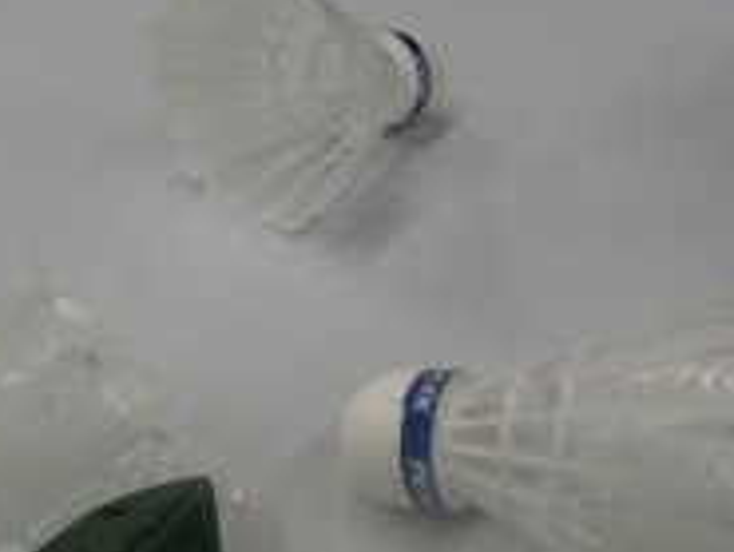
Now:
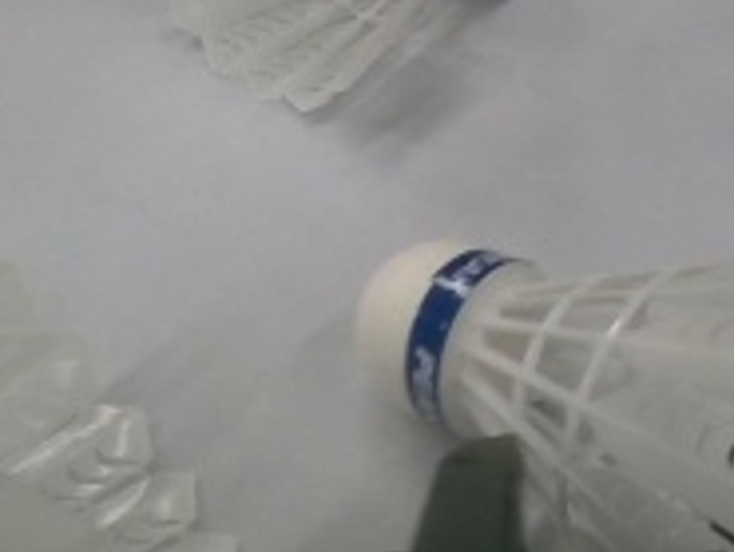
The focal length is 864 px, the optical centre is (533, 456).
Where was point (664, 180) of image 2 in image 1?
[567, 263]
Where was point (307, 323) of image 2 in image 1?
[312, 382]
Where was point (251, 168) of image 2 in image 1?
[255, 275]
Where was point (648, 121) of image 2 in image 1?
[552, 221]
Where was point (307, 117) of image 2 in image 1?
[293, 234]
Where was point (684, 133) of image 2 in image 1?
[579, 228]
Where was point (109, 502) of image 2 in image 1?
hidden
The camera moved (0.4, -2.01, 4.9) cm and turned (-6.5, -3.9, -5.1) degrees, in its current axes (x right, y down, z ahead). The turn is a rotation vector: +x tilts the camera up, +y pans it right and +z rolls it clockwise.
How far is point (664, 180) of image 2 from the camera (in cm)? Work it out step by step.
Match in image 1: (567, 263)
Lens distortion: small
With the camera's turn undone = (567, 263) rotated by (6.5, 3.9, 5.1) degrees = (650, 162)
Disparity in y = 162 - 180 = -18 px
Pixels from centre = 162 - 456 = -294 px
Depth = (focal length * move down - pixels from centre * move ahead) / disparity = (864 * (-2.01) - (-294) * 4.9) / (-18) = (-1736.64 - (-1440.6)) / (-18) = -296.04 / (-18) = 16.4 cm
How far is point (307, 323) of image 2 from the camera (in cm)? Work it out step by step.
Match in image 1: (312, 382)
Lens distortion: small
With the camera's turn undone = (312, 382) rotated by (6.5, 3.9, 5.1) degrees = (382, 267)
Disparity in x = 382 - 307 = 75 px
Pixels from centre = 382 - 533 = -151 px
Depth = (focal length * move right - pixels from centre * move ahead) / disparity = (864 * 0.4 - (-151) * 4.9) / 75 = (345.6 - (-739.9)) / 75 = 1085.5 / 75 = 14.5 cm
